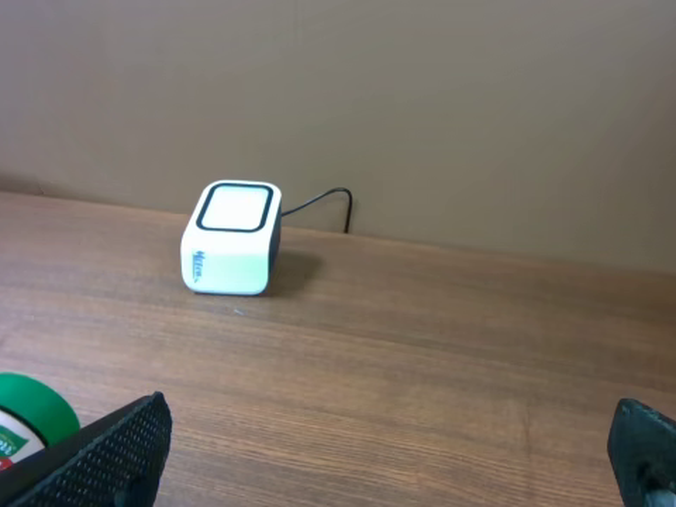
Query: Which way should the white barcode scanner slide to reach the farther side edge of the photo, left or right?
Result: right
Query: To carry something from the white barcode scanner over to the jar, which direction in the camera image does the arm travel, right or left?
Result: left
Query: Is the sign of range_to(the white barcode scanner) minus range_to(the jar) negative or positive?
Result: positive
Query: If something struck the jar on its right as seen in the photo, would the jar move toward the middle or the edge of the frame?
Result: the edge
